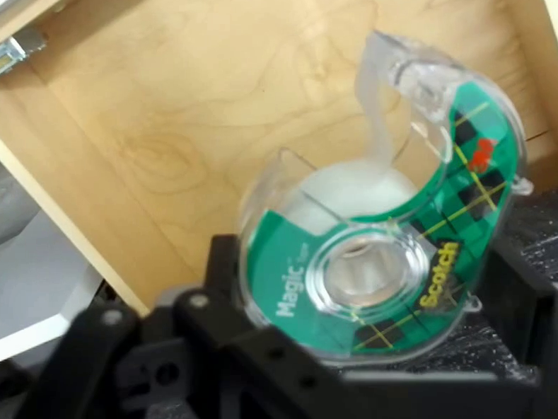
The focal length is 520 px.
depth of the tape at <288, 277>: 145 millimeters
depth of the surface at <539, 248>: 268 millimeters
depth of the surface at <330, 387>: 86 millimeters
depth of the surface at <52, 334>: 416 millimeters
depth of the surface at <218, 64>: 388 millimeters
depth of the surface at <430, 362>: 310 millimeters
